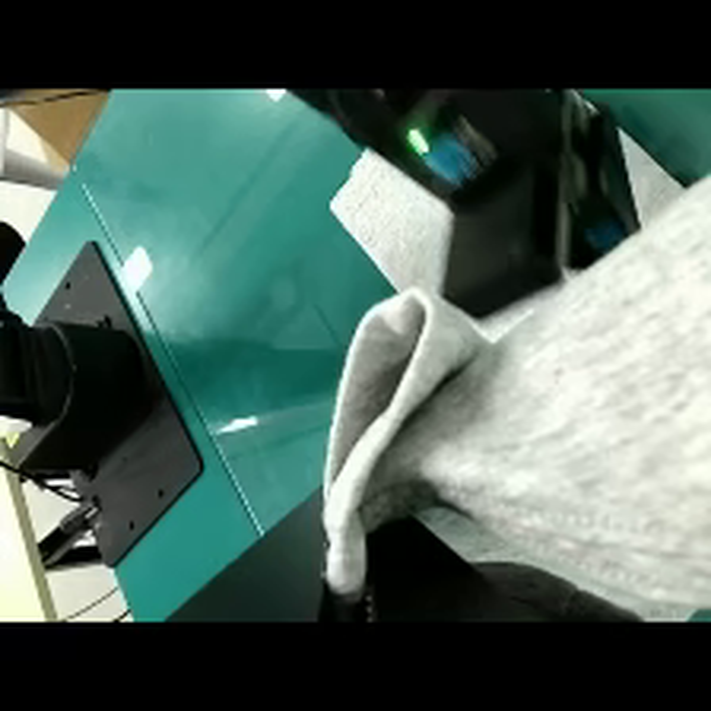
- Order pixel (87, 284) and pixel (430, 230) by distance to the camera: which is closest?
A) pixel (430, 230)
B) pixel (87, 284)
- A
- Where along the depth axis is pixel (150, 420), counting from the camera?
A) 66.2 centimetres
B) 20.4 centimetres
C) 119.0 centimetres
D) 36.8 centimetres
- A
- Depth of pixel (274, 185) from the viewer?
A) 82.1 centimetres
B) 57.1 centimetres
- B
